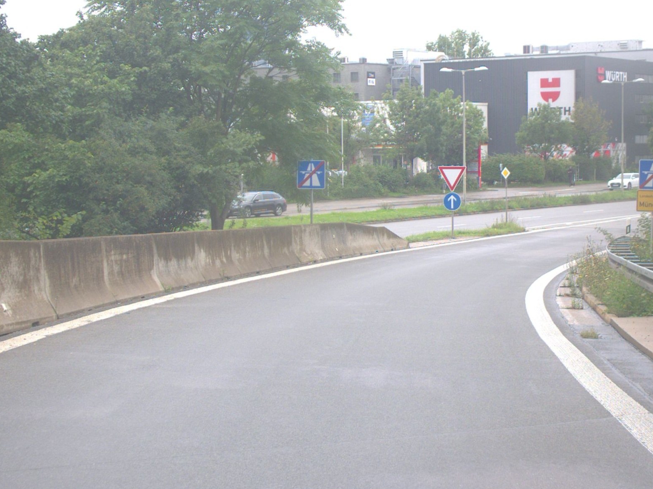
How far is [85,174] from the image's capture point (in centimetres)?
3209

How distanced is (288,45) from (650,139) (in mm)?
10967

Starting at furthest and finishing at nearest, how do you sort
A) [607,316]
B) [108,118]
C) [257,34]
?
1. [257,34]
2. [108,118]
3. [607,316]

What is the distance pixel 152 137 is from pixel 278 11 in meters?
8.36

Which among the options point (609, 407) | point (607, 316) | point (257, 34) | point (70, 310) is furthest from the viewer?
point (257, 34)

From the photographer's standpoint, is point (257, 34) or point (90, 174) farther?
point (257, 34)

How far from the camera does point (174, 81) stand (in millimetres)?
36327

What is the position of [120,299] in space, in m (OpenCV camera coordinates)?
(-2.95, 0.79, 20.54)

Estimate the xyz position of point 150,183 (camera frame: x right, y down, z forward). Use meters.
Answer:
(-3.92, -1.34, 31.92)

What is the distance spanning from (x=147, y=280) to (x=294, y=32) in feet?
65.5

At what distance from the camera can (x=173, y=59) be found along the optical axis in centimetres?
3586

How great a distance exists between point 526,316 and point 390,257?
1760 centimetres

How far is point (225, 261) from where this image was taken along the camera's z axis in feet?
91.8

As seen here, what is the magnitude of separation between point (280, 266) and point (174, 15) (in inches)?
414

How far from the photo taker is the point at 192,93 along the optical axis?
1484 inches

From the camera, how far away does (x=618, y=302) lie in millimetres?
21948

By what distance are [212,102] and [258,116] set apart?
4811mm

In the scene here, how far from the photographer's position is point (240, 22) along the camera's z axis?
125 feet

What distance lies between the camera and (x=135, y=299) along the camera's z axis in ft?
69.9

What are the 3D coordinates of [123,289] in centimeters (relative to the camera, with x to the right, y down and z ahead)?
(-298, 66, 2104)

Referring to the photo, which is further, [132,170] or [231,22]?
[231,22]

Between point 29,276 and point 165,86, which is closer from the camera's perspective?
point 29,276

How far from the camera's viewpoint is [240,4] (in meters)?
38.3
